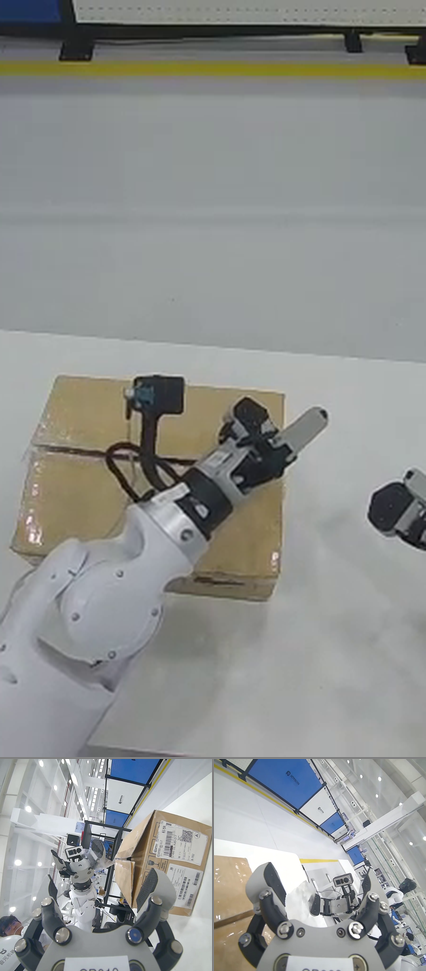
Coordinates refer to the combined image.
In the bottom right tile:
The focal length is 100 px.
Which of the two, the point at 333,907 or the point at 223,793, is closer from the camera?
the point at 333,907

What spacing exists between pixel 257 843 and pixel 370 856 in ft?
24.68

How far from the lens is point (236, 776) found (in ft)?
4.53

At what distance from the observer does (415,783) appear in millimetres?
4362

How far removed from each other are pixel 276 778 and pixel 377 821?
6.08 m

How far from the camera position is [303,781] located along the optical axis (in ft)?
6.79

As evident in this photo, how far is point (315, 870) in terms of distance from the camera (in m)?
2.17

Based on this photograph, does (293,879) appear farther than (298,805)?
No

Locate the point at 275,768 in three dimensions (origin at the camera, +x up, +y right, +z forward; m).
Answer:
(1.760, -0.817, 1.628)

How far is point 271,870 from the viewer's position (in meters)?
0.09

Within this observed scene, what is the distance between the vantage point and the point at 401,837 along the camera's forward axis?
6.47 metres

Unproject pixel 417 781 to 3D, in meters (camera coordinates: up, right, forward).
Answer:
(4.472, 5.190, 4.280)

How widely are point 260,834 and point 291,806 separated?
1678 millimetres

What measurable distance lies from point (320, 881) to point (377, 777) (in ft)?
25.18

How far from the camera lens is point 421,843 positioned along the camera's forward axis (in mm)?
5658

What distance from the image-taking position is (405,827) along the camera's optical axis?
6259 mm

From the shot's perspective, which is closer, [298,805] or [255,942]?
[255,942]
